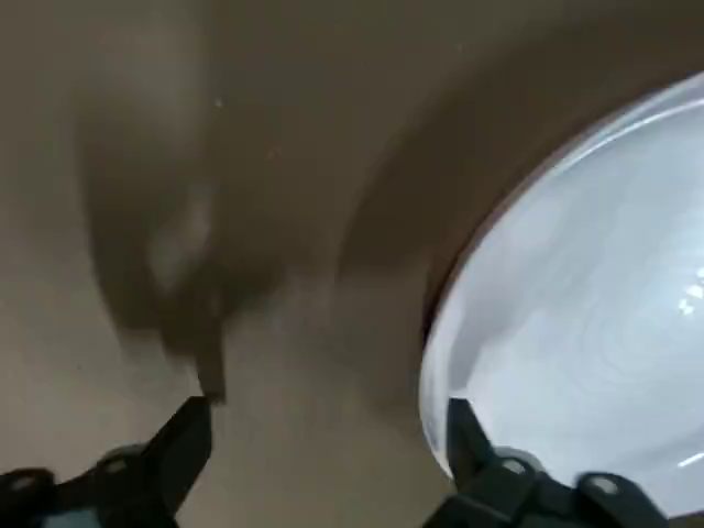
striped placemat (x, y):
no striped placemat in view
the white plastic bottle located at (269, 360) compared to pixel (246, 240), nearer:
white plastic bottle not visible
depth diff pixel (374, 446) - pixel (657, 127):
0.068 metres
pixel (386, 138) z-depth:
0.114 metres
